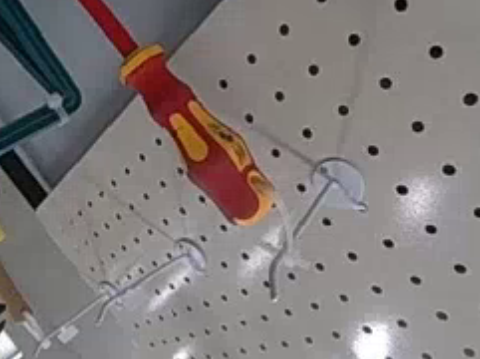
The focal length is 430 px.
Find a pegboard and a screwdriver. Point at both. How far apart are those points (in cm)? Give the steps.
Pegboard: at (413, 48), depth ~ 21.6 cm
Screwdriver: at (224, 172), depth ~ 20.0 cm
Difference across the image ~ 11.3 cm
Depth difference = 21.6 - 20.0 = 1.6 cm
Total distance = sqrt(difference across the image**2 + depth difference**2) = sqrt(11.3**2 + 1.6**2) = 11.4 cm
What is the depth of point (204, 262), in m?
0.383
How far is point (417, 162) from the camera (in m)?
0.240
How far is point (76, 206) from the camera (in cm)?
46.9
